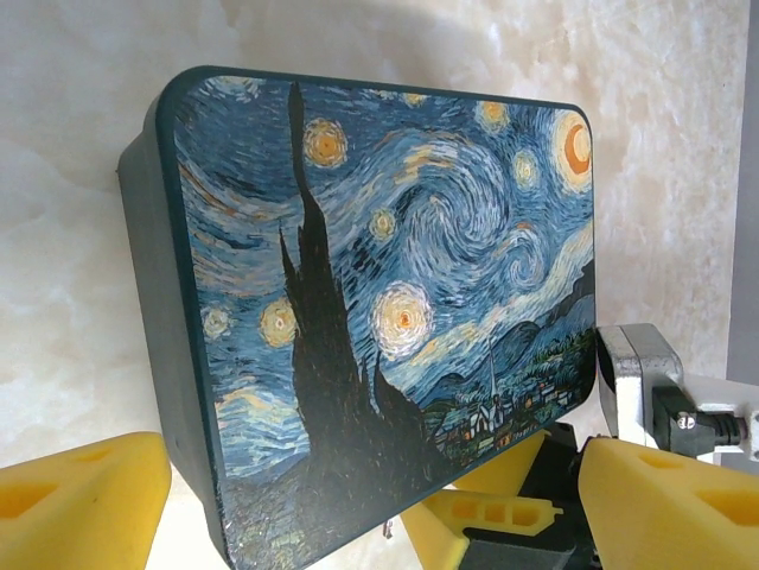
Do we move right or left to line up with the silvery block located at (635, 374)? Tell me briefly.
=> That's right.
whats the distance gripper tips -> the round-headed screw located at (684, 419)
Tell me briefly.
=> About 5 in straight-line.
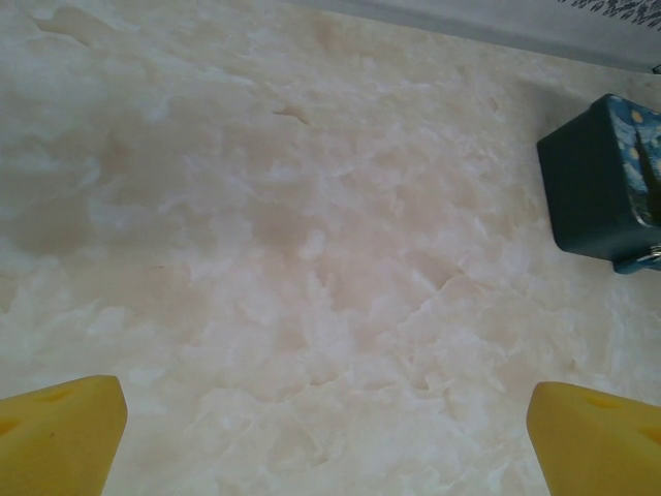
Do we move right or left to line up with the padlock located at (647, 256)? Tell me briefly.
=> That's right.
whats the distance gripper tips -> the tin located at (599, 186)
Tell me briefly.
=> About 14 in straight-line.
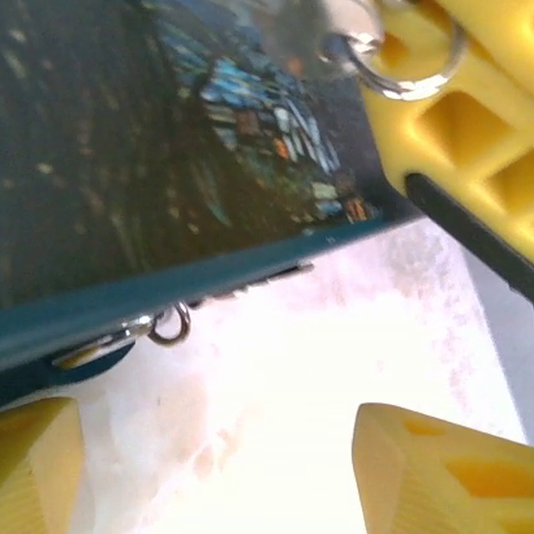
whats the distance gripper tips -> the key located at (301, 14)
Tell me briefly.
=> About 3 in straight-line.
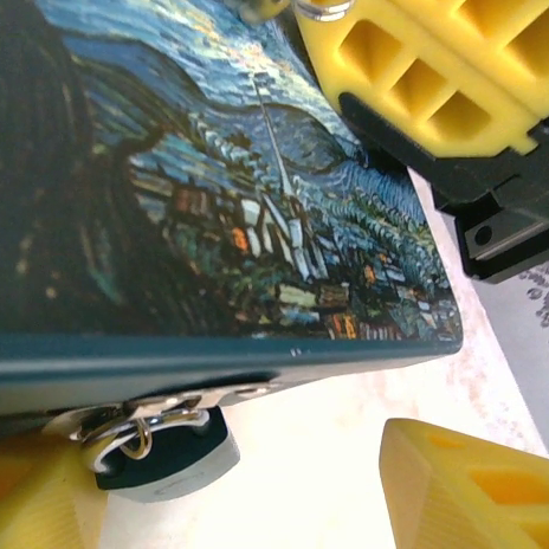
whats the distance gripper tips -> the painted tin located at (228, 194)
Tell me briefly.
=> About 2 in straight-line.
